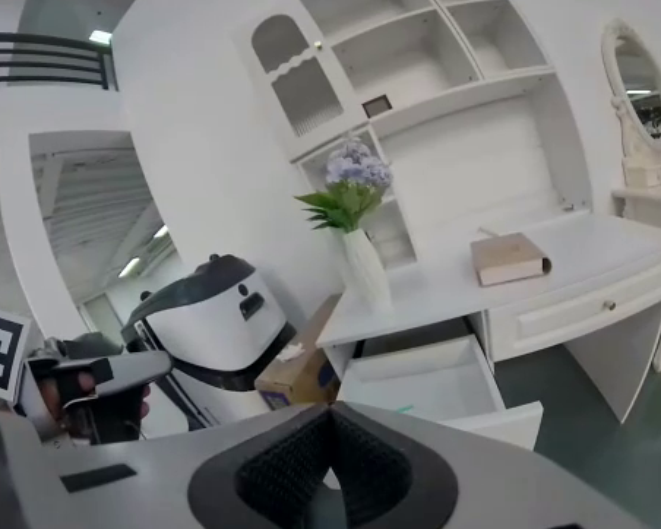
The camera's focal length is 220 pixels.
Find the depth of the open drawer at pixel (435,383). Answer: Approximately 46.7 centimeters
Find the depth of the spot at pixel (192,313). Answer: Approximately 68.2 centimeters
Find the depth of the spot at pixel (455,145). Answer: Approximately 79.3 centimeters
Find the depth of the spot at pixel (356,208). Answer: Approximately 46.9 centimeters
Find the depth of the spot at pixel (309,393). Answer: Approximately 57.2 centimeters
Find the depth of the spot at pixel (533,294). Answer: Approximately 33.9 centimeters
